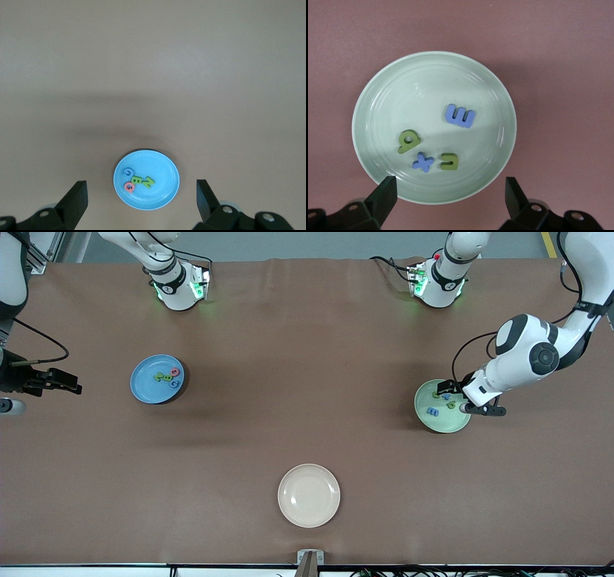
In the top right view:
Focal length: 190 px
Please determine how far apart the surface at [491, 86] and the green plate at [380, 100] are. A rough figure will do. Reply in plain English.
Roughly 137 millimetres in a straight line.
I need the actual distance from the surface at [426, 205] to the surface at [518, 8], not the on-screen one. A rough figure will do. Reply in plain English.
That's roughly 304 millimetres.
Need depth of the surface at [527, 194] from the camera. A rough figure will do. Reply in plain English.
About 312 millimetres.
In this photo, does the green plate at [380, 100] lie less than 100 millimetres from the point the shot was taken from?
No
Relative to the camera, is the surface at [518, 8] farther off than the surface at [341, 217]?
Yes
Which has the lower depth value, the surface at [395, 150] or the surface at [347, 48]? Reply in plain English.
Closer: the surface at [347, 48]
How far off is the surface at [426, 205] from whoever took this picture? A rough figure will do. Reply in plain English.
Approximately 287 millimetres.
